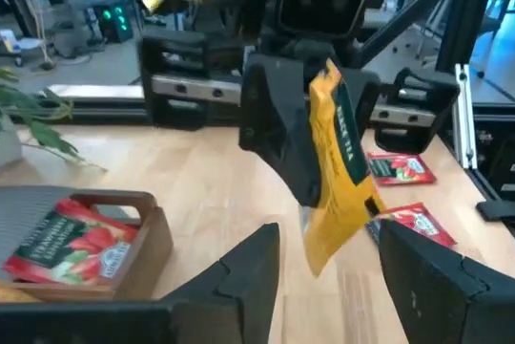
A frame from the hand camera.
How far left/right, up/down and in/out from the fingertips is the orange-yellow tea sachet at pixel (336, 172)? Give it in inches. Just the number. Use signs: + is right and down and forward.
(0.1, -0.9, -0.1)
